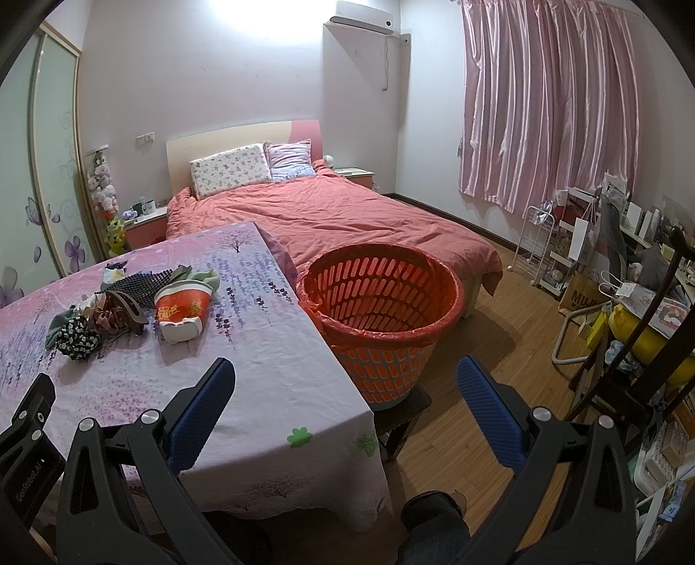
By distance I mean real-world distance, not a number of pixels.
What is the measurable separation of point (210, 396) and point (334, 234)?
1.139m

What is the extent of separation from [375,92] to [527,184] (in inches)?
74.43

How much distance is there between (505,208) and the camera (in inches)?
80.03

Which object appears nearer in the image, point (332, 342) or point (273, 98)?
point (332, 342)

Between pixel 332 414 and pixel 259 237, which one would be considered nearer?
pixel 332 414

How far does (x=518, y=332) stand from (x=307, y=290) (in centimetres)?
134.7

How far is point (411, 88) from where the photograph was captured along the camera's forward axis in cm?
243.7

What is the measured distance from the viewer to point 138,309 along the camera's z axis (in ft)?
0.967

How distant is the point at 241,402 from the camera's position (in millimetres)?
227

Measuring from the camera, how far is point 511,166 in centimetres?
183.8

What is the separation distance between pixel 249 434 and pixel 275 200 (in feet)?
5.524

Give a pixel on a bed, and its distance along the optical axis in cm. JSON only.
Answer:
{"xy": [339, 217], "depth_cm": 140.3}

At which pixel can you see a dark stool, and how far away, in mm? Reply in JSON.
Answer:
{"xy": [402, 417], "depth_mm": 483}

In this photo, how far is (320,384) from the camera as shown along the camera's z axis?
0.830ft

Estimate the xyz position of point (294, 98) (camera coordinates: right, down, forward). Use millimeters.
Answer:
(-505, -1739, 2071)

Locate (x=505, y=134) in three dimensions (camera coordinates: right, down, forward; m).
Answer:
(1.362, -1.281, 1.764)

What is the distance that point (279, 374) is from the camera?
26.0 cm

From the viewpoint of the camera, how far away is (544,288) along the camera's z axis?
5.290ft

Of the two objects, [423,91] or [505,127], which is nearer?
[505,127]

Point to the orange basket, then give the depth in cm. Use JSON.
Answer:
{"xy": [382, 322], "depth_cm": 60.8}
